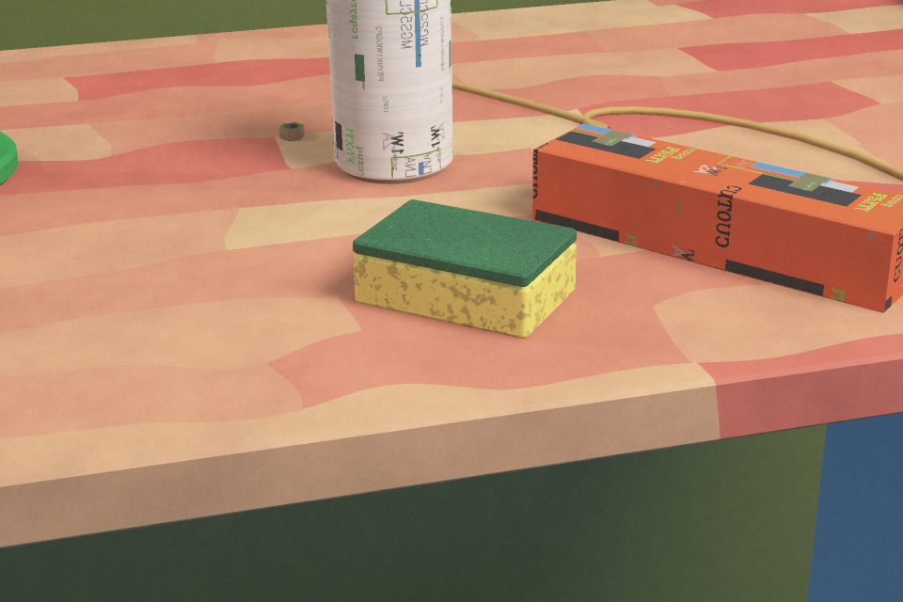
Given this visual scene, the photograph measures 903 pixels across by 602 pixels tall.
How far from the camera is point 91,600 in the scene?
4.812 feet

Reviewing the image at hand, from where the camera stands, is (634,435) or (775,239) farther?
(775,239)

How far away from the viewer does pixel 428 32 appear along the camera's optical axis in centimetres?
77.5

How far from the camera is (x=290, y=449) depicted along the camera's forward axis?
1.875ft

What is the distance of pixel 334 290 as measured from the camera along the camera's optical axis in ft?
2.263

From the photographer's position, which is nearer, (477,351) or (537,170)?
(477,351)

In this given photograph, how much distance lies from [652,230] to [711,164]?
4.3 cm

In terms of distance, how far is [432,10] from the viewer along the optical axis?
30.41 inches

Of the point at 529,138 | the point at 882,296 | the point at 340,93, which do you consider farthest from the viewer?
the point at 529,138

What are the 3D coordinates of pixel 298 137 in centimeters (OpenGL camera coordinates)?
(-9.0, 9.6, -87.3)

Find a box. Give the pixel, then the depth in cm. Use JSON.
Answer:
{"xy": [725, 213], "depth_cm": 68.9}

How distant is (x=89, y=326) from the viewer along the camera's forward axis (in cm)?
66.0

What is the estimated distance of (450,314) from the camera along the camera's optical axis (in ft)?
2.144

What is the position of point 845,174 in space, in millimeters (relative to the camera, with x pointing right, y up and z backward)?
(214, 69, -811)

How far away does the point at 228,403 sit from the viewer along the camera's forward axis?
0.597 meters

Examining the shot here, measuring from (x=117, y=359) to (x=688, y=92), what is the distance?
0.453m

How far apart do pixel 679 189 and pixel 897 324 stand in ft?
0.389

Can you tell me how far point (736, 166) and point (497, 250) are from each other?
14.1 centimetres
